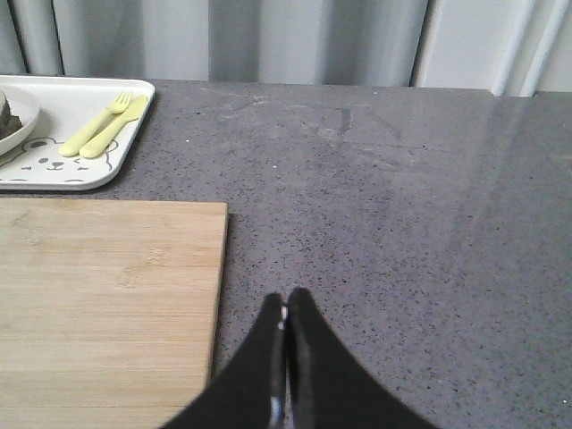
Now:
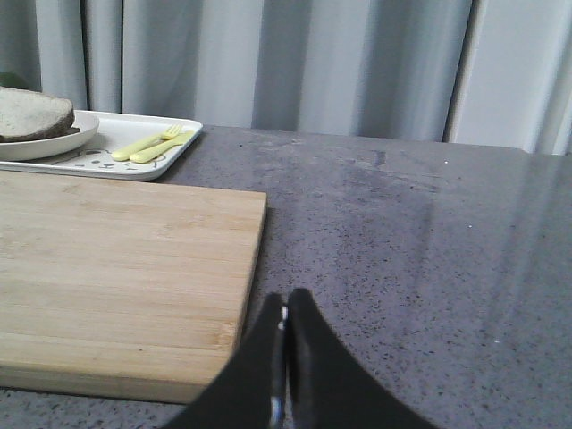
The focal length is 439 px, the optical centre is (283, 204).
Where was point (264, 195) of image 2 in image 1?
[224, 207]
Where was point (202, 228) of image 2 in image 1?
[162, 268]
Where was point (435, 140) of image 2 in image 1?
[403, 84]
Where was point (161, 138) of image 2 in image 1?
[111, 114]
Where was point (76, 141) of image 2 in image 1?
[18, 138]
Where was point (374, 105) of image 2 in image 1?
[338, 49]
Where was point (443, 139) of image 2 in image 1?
[411, 81]
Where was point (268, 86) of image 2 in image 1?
[223, 32]
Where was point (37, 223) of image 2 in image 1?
out of view
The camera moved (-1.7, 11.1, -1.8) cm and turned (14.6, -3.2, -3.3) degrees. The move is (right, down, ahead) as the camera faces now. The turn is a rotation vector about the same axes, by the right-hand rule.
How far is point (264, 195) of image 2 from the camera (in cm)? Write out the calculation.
In image 1: (224, 207)
Lens distortion: small
With the camera's turn undone = (224, 207) rotated by (-14.6, 3.2, 3.3) degrees = (244, 318)
Parallax in y = 318 - 195 = 123 px
Pixels from centre = 318 - 204 = 114 px
Depth = (focal length * move down - pixels from centre * move ahead) / parallax = (439 * 11.1 - 114 * (-1.8)) / 123 = (4872.9 - (-205.2)) / 123 = 5078.1 / 123 = 41.3 cm
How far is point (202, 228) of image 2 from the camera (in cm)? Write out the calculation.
In image 1: (162, 268)
Lens distortion: small
With the camera's turn undone = (162, 268) rotated by (-14.6, 3.2, 3.3) degrees = (174, 380)
Parallax in y = 380 - 228 = 152 px
Pixels from centre = 380 - 204 = 176 px
Depth = (focal length * move down - pixels from centre * move ahead) / parallax = (439 * 11.1 - 176 * (-1.8)) / 152 = (4872.9 - (-316.8)) / 152 = 5189.7 / 152 = 34.1 cm
